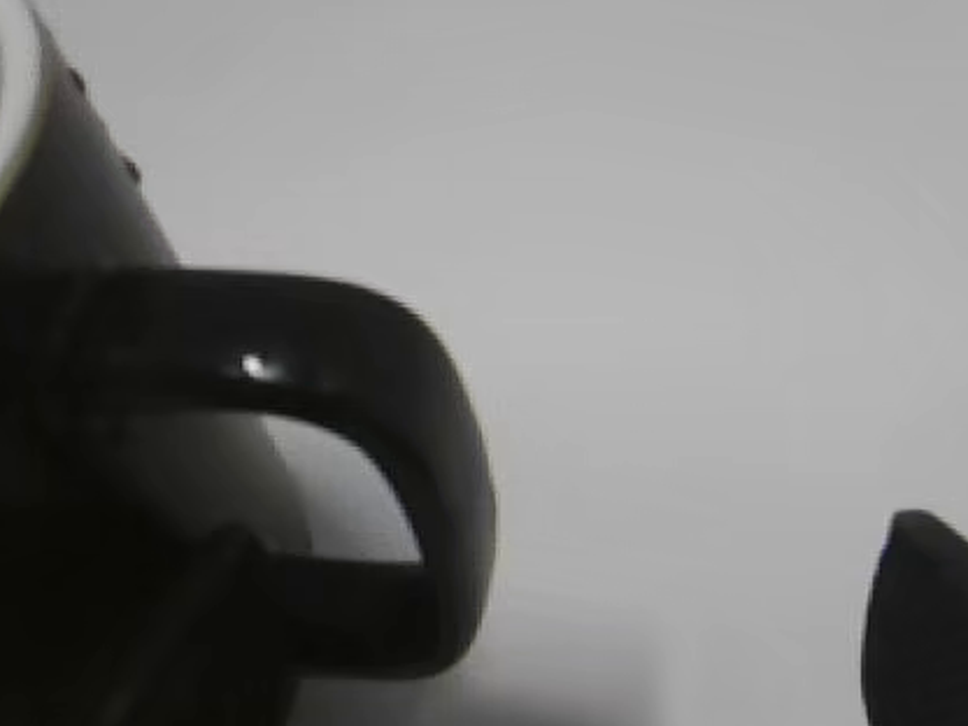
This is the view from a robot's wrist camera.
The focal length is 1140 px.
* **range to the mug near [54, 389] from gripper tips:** 5.7 centimetres
